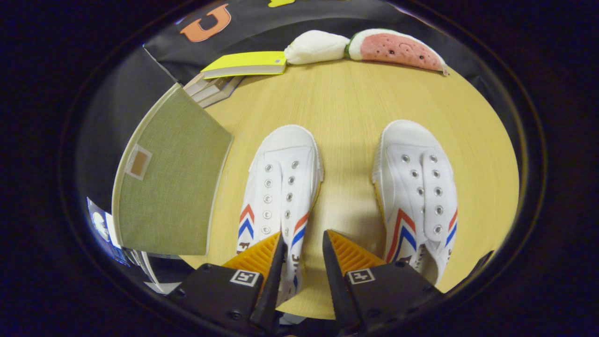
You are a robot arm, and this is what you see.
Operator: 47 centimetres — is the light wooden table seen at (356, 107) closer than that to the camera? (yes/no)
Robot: Yes
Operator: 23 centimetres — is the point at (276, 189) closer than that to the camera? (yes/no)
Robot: Yes
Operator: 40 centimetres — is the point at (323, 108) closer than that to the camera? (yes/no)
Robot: Yes
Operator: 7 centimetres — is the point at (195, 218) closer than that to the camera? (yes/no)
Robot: No
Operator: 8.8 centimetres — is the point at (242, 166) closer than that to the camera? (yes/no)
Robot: No
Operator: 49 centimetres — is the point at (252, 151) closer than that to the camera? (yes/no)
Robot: Yes
